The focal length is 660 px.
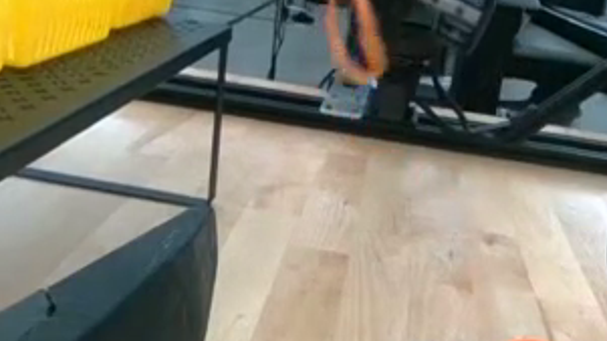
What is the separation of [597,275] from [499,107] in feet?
2.194

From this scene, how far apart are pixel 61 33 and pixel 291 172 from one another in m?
0.331

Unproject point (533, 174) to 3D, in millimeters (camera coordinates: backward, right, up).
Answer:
(-712, 256, -5)

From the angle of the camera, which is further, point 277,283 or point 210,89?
point 210,89

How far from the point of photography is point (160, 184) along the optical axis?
58.7 centimetres

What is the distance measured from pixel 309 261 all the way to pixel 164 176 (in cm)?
18.2

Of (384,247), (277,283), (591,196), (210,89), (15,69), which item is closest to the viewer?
(15,69)

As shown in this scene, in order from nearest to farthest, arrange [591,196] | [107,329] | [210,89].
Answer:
1. [107,329]
2. [591,196]
3. [210,89]

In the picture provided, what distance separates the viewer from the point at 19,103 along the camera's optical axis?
0.918ft

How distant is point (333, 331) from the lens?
1.366 ft

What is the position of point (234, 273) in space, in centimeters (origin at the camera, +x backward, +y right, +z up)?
(-46.8, -4.6, -7.1)

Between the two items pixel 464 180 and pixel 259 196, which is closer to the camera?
pixel 259 196

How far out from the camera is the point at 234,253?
49.4cm

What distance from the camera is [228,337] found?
40.3cm

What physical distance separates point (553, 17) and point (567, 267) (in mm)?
899

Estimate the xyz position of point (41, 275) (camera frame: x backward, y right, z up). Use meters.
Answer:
(-0.444, -0.169, -0.067)

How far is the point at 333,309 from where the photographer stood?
1.442 ft

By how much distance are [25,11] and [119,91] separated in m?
0.056

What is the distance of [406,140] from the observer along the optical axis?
30.07 inches

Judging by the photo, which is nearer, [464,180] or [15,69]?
[15,69]

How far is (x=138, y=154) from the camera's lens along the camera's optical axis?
0.644 meters

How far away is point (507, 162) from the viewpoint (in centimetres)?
73.8
